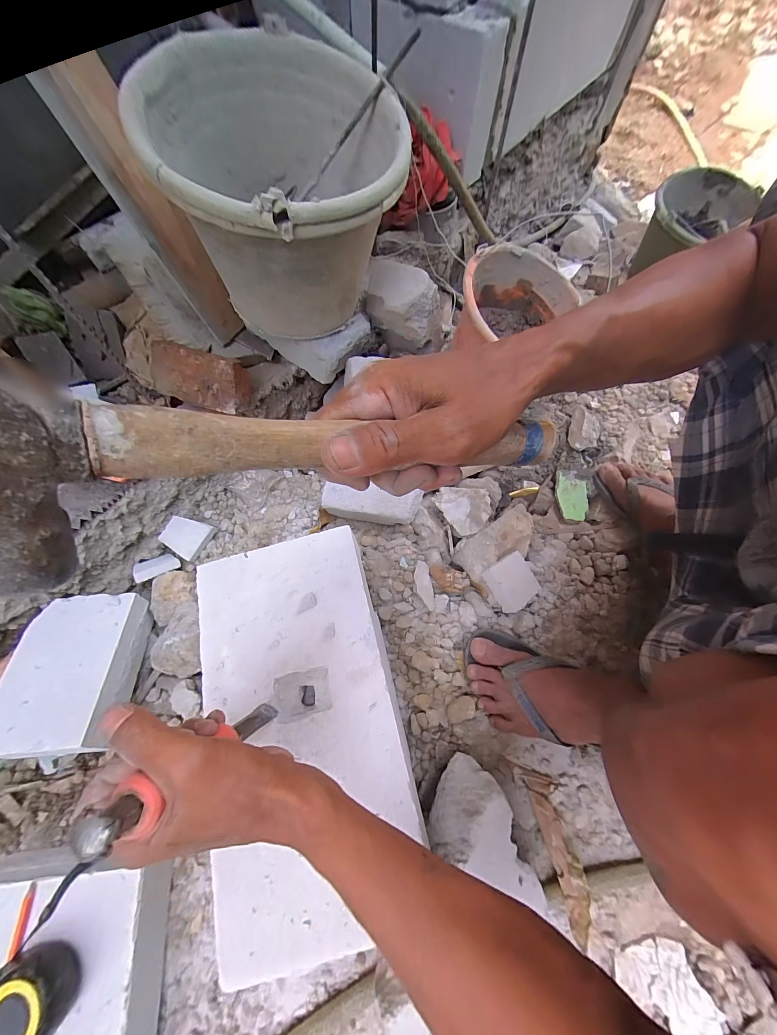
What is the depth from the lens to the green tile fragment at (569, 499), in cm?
65.8
